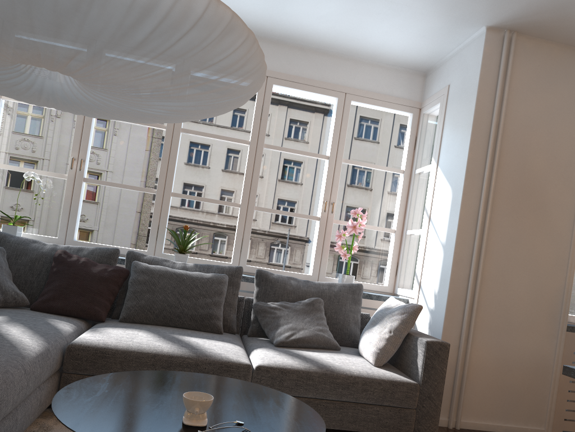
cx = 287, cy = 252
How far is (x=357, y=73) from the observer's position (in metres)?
4.30

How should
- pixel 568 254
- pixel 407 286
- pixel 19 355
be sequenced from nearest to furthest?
pixel 19 355 < pixel 568 254 < pixel 407 286

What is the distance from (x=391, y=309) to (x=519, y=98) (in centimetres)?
179

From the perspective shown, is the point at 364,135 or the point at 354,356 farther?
the point at 364,135

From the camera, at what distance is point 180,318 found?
3190 mm

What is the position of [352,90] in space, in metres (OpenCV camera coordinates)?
(0.56, -1.40, 4.28)

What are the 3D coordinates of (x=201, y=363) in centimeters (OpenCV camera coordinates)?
(-45, 58, 259)

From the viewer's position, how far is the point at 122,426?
1.33 m

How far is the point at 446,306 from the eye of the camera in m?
3.44

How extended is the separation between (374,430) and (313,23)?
115 inches

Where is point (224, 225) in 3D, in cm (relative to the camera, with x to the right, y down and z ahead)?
(-743, -324, 5844)

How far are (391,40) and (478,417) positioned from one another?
2.88m

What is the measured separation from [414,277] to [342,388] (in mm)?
26699

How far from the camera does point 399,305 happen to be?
10.5 feet

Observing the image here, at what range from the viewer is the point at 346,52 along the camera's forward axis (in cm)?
421

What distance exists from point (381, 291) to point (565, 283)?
141 cm

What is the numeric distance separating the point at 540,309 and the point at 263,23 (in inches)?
118

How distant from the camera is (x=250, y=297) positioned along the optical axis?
12.6 ft

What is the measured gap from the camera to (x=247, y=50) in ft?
4.91

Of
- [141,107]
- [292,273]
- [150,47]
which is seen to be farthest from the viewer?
[292,273]

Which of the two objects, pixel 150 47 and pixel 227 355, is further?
pixel 227 355

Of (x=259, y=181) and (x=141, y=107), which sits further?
(x=259, y=181)

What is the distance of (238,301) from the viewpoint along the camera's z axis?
3.59m
